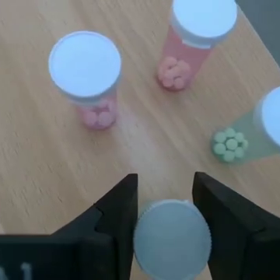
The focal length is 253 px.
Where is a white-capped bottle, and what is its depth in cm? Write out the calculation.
Position in the image: (171, 240)
Edge pixels: (134, 239), (211, 239)
Size in pixels = 211 − 134 = 77 px
Physical size ≈ 2.5 cm
Depth = focal length × physical size ÷ size in pixels = 253 × 2.5 ÷ 77 = 8.2 cm
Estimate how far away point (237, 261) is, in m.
0.070
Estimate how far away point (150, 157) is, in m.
0.148
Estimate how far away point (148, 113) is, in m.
0.153
